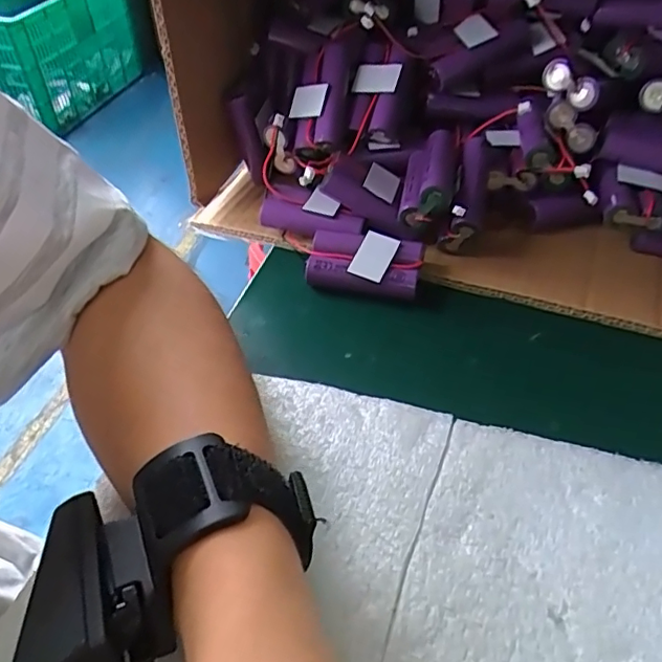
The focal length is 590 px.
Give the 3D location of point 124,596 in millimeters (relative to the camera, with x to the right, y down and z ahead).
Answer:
(-63, 80, 178)

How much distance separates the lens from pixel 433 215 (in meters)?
0.34

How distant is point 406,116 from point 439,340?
0.544 feet

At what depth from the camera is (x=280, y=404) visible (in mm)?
281

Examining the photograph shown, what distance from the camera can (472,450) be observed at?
257mm

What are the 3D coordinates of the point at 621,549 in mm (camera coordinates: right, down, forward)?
(110, 83, 223)

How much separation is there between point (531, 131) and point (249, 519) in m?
0.31

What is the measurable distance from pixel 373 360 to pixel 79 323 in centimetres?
14.8

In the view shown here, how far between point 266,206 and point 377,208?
7.1 cm

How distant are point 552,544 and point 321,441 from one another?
0.334ft

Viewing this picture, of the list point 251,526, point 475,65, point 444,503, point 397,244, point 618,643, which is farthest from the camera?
point 475,65

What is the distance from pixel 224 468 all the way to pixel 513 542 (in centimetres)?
12.0

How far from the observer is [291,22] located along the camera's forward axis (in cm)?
40.2

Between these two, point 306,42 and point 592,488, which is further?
point 306,42

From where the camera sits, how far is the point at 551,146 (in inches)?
14.09

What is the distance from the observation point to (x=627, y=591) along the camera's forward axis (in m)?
0.21

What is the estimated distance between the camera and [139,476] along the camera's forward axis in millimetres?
187

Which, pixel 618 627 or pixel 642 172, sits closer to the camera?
pixel 618 627

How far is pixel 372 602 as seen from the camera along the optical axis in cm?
21.1

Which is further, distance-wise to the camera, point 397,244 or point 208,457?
point 397,244

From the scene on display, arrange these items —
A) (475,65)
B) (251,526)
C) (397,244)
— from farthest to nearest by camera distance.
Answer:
(475,65)
(397,244)
(251,526)

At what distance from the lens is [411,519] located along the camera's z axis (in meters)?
0.23

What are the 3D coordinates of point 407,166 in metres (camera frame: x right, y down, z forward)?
(0.050, -0.107, 0.380)
